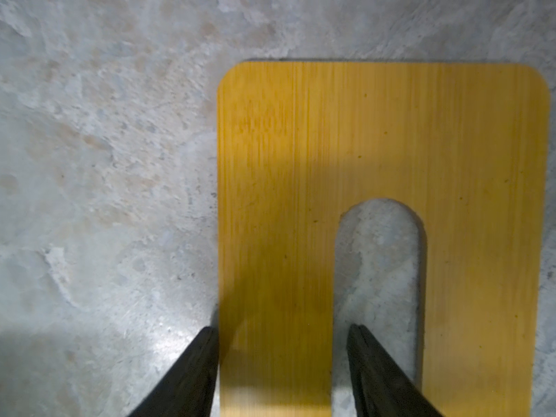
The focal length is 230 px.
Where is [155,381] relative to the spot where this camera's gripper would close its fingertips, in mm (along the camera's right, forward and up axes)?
(-53, 4, -18)

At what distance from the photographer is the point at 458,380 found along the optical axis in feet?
0.306

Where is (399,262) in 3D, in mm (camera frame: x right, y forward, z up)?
(51, 98, -21)

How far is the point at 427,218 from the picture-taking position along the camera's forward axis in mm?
88

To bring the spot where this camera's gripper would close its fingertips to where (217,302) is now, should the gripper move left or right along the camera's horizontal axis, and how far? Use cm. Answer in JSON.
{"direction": "left", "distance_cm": 2.6}

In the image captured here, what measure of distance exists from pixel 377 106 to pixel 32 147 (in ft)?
0.429

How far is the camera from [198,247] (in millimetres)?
95

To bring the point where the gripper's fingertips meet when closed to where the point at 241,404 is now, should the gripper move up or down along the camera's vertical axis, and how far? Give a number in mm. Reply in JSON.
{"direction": "down", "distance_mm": 23}

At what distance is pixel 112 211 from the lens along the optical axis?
9.3 cm

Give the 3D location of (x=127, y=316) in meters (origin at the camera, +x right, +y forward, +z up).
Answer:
(-0.061, 0.097, -0.041)

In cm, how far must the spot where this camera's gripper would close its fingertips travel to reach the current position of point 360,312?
3.5

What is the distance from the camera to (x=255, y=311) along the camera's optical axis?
0.293 feet

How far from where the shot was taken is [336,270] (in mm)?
97

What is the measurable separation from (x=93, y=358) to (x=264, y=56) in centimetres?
13.3

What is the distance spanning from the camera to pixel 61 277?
0.095 metres

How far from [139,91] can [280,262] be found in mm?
81

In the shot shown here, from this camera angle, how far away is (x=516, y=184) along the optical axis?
3.43 inches

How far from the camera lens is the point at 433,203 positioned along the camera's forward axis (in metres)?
0.087

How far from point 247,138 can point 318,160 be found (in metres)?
0.027

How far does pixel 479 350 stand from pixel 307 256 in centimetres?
7.7

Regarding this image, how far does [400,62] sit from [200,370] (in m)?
0.129

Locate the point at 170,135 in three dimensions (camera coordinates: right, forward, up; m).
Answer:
(-0.042, 0.091, 0.027)
